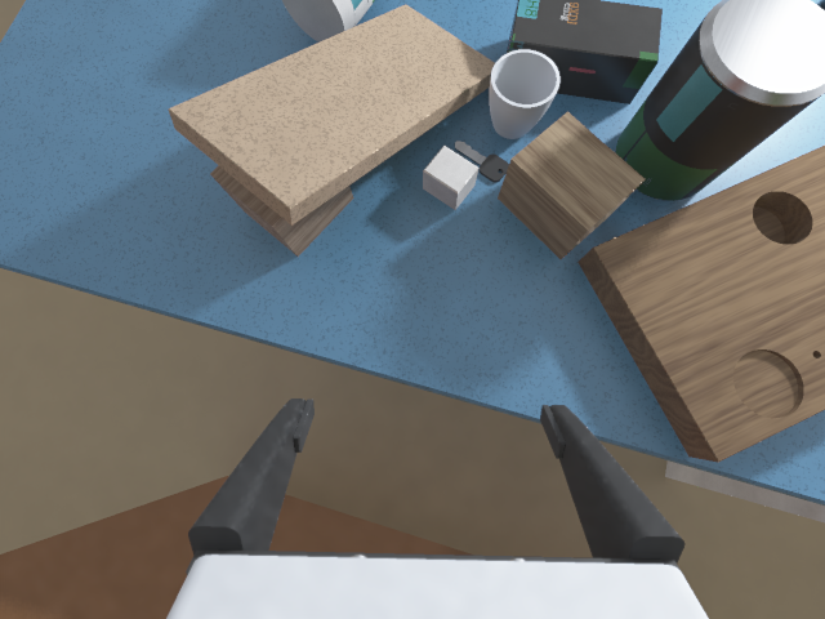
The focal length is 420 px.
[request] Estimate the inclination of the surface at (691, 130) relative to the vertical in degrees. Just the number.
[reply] 0
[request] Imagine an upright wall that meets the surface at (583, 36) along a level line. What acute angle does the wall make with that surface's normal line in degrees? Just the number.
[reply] 0
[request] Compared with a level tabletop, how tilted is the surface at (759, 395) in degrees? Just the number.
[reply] 0
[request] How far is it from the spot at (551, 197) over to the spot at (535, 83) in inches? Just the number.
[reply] 4
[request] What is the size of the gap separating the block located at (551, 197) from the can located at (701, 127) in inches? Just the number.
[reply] 1
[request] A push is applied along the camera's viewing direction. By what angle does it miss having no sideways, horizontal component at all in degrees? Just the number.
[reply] 13
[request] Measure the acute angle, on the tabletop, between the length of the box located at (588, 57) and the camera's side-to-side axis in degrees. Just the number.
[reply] 11
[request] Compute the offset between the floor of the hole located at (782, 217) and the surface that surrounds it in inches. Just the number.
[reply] 1
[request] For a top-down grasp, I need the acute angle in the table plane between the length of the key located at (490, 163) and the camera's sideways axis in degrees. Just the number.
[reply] 38
